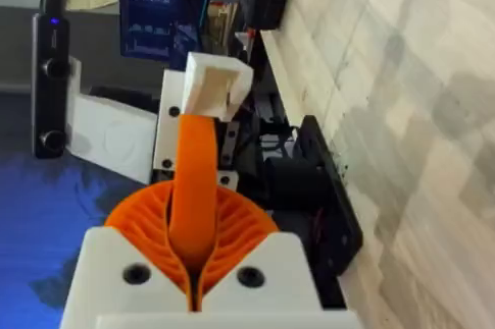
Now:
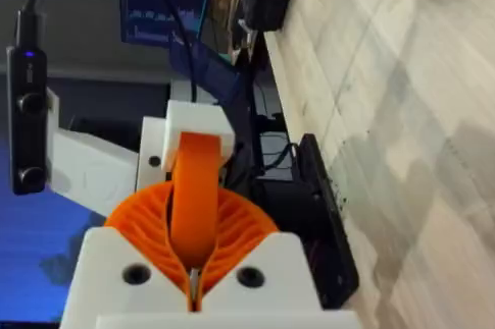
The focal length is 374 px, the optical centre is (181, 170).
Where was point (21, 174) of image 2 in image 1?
[43, 138]
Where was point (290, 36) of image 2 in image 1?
[288, 32]
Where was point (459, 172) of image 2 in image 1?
[454, 112]
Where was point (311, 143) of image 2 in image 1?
[312, 123]
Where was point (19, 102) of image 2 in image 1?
[44, 67]
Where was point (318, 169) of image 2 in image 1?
[320, 144]
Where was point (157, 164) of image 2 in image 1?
[177, 115]
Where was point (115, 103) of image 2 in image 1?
hidden
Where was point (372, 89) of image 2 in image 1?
[369, 60]
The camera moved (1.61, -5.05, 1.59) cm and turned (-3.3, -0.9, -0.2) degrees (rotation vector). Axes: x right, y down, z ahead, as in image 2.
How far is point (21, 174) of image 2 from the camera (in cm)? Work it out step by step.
In image 1: (43, 138)
Lens distortion: small
With the camera's turn undone = (43, 138) rotated by (3.3, 0.9, 0.2) degrees = (49, 116)
Shift in y = 116 - 174 = -58 px
Pixels from centre = 116 - 170 = -54 px
Depth = (focal length * move down - pixels from centre * move ahead) / shift = (374 * (-5.05) - (-54) * 1.59) / (-58) = (-1888.7 - (-85.86)) / (-58) = -1802.84 / (-58) = 31.1 cm
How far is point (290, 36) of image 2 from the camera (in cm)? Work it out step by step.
In image 1: (288, 32)
Lens distortion: small
With the camera's turn undone = (288, 32) rotated by (3.3, 0.9, 0.2) degrees = (298, 7)
Shift in y = 7 - 36 = -29 px
Pixels from centre = 7 - 170 = -163 px
Depth = (focal length * move down - pixels from centre * move ahead) / shift = (374 * (-5.05) - (-163) * 1.59) / (-29) = (-1888.7 - (-259.17)) / (-29) = -1629.53 / (-29) = 56.2 cm
